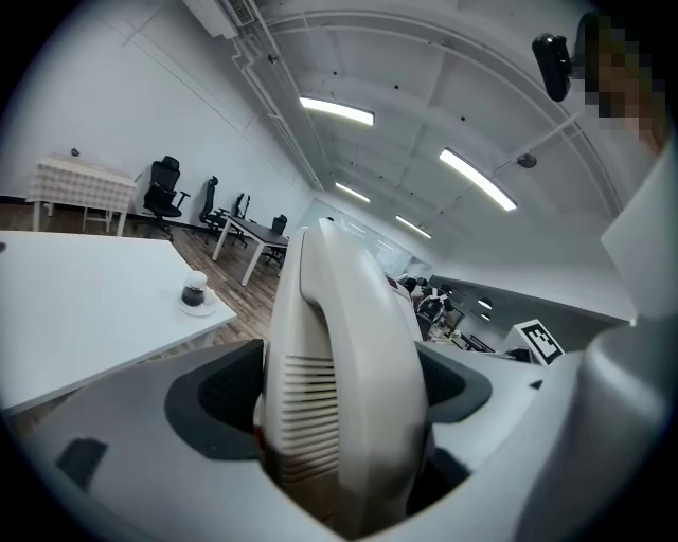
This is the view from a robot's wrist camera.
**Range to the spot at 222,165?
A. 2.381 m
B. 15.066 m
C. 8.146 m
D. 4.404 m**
A

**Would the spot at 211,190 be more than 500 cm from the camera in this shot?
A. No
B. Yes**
A

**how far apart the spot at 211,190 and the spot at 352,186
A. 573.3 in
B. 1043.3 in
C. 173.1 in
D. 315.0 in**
C

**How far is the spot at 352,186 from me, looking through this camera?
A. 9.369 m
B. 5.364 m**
B

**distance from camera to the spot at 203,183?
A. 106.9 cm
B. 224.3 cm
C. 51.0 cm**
B

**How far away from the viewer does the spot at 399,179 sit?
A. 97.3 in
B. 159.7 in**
B

